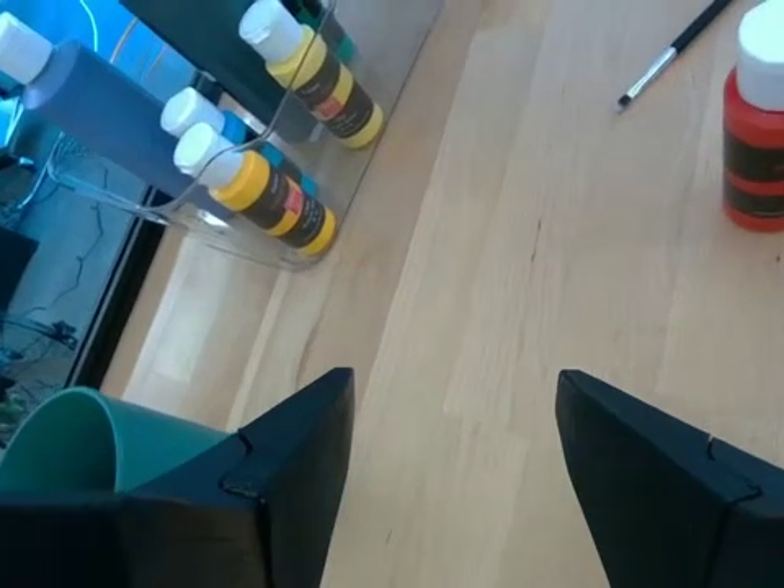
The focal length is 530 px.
Input: In the camera image, with column numbers increasing leftward, does the teal cup have a larger or smaller column number than the gripper?
Output: Larger
Input: If the teal cup slid straight away from the gripper, which way would it move across this image, left or right?
Output: Left
